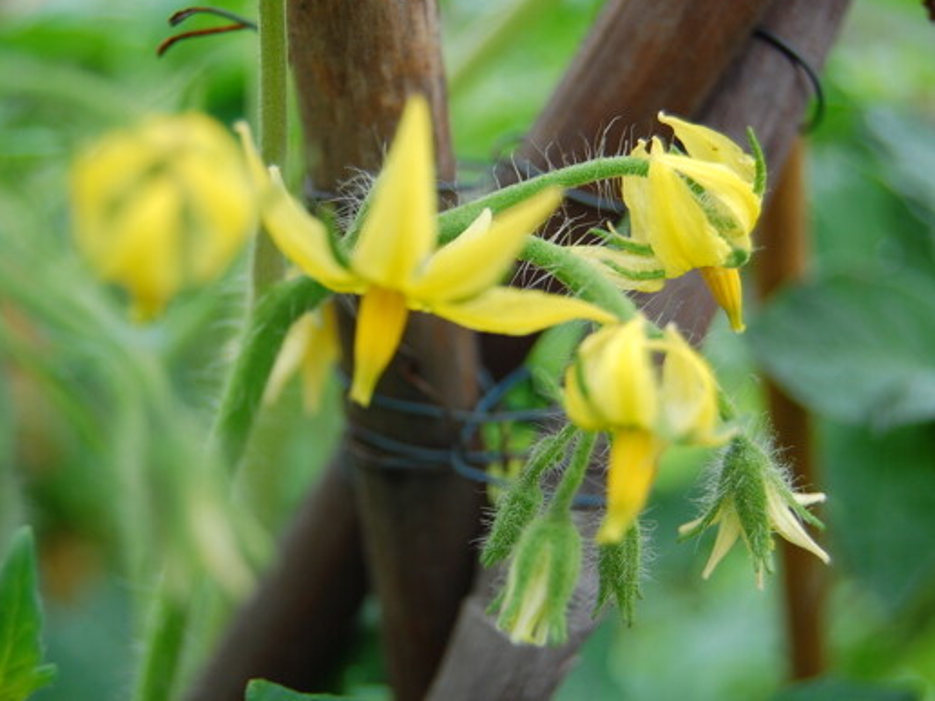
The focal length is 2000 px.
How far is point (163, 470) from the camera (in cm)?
15.5
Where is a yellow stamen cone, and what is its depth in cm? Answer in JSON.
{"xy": [375, 339], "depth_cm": 16.2}
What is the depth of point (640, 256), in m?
0.183
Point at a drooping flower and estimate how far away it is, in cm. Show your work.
Location: (417, 258)
Edges: (265, 218), (609, 316)
Span in the image = √((609 − 265)² + (316 − 218)²) = 358 px
Real span ≈ 2.8 cm
Depth = focal length × real span ÷ span in the image = 2000 × 2.8 ÷ 358 = 15.6 cm
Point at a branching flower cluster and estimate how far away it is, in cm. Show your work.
Location: (459, 278)
Edges: (84, 158), (812, 500)
Span in the image = √((812 − 84)² + (500 − 158)²) = 804 px
Real span ≈ 6.4 cm
Depth = focal length × real span ÷ span in the image = 2000 × 6.4 ÷ 804 = 15.9 cm
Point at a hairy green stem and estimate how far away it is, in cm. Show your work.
Location: (450, 227)
Edges: (225, 390), (645, 172)
Span in the image = √((645 − 225)² + (390 − 172)²) = 473 px
Real span ≈ 4.4 cm
Depth = focal length × real span ÷ span in the image = 2000 × 4.4 ÷ 473 = 18.6 cm
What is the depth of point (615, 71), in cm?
21.9
